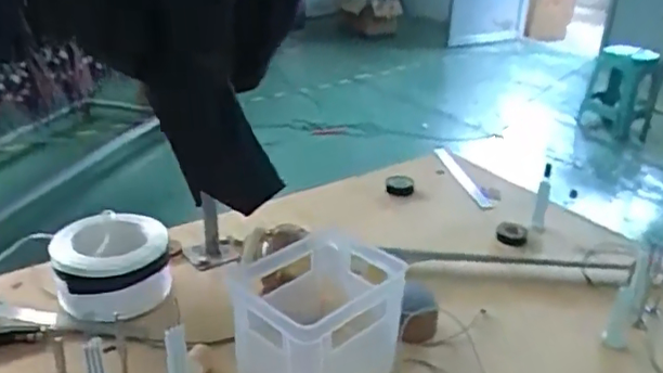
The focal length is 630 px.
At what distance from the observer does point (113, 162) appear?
8.370 ft

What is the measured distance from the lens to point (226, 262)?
1058mm

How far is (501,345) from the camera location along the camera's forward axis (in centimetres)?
86.7

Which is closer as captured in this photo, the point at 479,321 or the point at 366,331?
the point at 366,331

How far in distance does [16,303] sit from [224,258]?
12.91 inches

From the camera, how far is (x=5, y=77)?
2.169 m

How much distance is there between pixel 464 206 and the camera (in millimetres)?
1283

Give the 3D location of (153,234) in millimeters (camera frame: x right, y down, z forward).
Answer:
(-279, 76, 994)

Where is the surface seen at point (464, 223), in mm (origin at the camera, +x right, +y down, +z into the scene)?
(267, 75, 1275)

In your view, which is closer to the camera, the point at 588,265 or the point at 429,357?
the point at 429,357

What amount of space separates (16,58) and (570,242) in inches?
71.46

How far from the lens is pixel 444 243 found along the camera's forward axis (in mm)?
1277

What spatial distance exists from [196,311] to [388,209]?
0.485 m

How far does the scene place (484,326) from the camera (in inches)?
35.97

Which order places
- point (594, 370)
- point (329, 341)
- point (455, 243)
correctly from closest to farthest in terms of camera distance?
point (329, 341) → point (594, 370) → point (455, 243)

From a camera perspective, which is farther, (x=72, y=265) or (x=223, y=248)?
(x=223, y=248)

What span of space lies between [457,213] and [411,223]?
0.096 meters

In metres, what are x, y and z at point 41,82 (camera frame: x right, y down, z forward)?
(-0.974, -0.348, 2.130)

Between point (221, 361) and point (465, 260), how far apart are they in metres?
0.454

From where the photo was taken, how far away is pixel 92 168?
2.556 meters

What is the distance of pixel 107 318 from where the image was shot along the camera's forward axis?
2.988ft

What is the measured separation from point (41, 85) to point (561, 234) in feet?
5.778

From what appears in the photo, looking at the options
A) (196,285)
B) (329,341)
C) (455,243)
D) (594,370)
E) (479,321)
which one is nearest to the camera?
(329,341)
